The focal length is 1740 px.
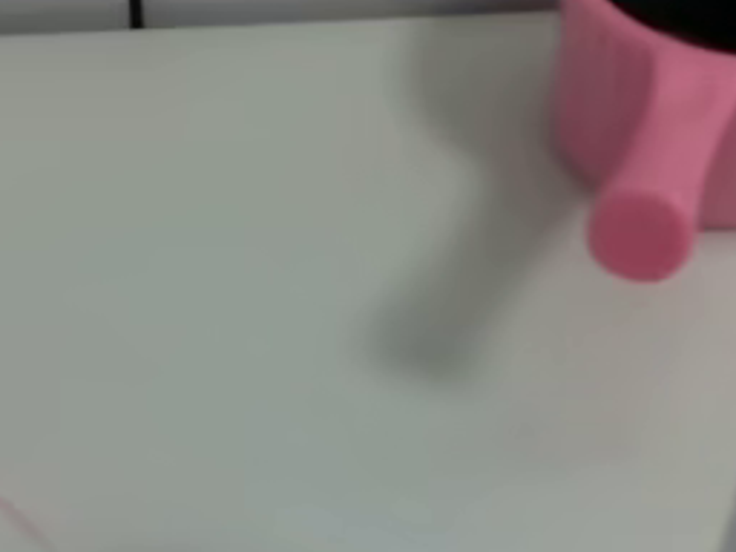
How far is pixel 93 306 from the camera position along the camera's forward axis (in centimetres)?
44.3

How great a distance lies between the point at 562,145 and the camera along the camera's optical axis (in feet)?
1.678

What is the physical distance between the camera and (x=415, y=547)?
398mm

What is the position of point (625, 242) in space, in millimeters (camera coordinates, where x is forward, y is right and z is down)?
(419, 62, -8)

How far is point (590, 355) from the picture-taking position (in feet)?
1.482

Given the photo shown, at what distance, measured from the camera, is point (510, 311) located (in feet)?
1.513

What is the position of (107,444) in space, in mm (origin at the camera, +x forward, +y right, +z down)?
(409, -61, 39)

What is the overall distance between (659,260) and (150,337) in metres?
0.127

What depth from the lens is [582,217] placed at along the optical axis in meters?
0.494

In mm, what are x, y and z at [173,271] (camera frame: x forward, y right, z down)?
(456, -51, -1)

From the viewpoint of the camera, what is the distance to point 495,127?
1.712 ft

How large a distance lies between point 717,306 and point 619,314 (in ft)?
0.094

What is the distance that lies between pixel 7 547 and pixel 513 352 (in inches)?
5.49

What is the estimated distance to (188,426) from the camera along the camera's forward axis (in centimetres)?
41.7

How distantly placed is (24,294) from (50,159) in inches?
2.21

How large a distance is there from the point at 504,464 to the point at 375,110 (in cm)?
14.3

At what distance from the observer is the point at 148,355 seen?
432 mm

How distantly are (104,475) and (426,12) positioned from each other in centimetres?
21.6
